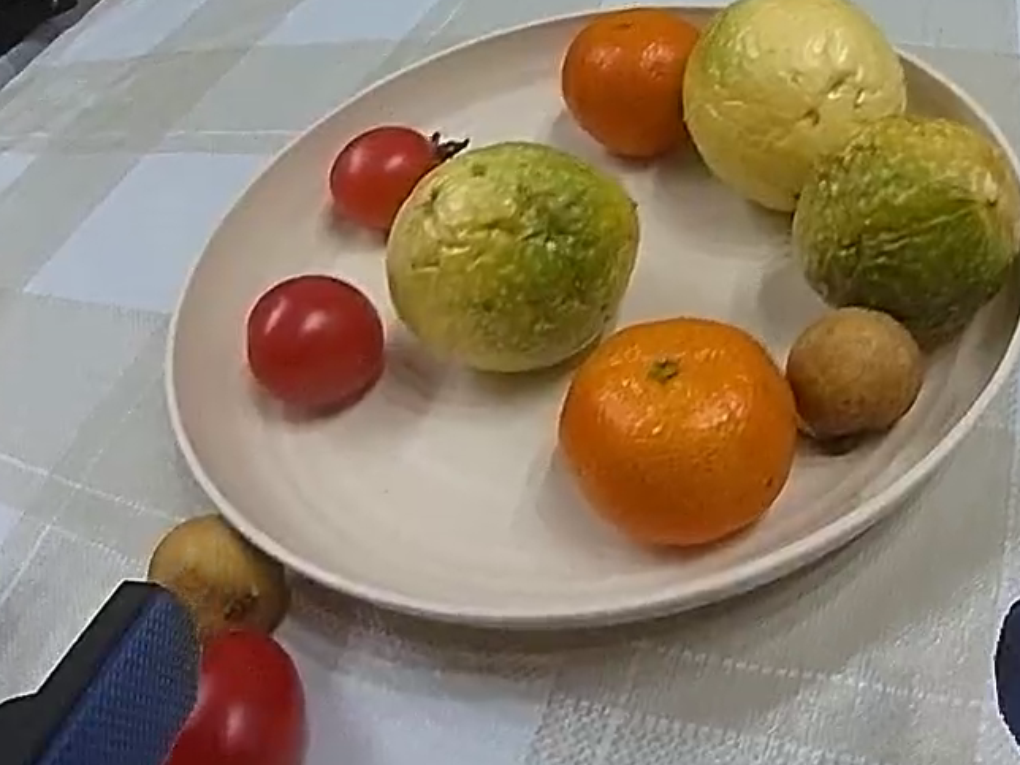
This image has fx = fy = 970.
### Is the width of the tomato at 311,331 smaller than 2 inches?
yes

### To be placed on the plate at 434,496, does the tomato at 311,331 have to go down or up in the frame?
down

### Holding the camera still, in which sideways direction must the tomato at 311,331 be moved to be centred in the image?
right

### With respect to the picture, does the small brown fruit at 856,360 head down or up to reach the plate at 434,496?
down

### From the camera's view, to reach the plate at 434,496, which way must the small brown fruit at 856,360 travel horizontally?
left

